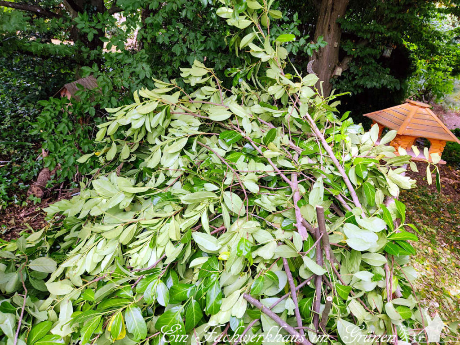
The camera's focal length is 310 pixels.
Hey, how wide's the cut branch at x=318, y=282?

Something like 2cm.

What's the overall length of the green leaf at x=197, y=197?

14cm or so.

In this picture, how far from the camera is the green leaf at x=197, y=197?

That's 119cm.

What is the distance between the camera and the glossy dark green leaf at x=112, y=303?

Roughly 108cm from the viewpoint.

